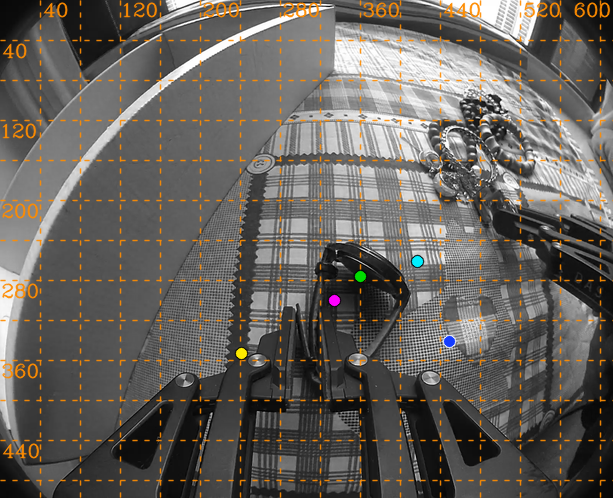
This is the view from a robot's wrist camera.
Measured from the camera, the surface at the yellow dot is 11.9 centimeters away.
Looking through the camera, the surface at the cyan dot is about 13.6 centimeters away.
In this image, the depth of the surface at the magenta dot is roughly 13.0 centimeters.
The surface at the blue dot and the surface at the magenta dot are 7.5 centimeters apart.
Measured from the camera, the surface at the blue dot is 11.4 centimeters away.
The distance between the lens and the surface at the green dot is 12.2 centimeters.
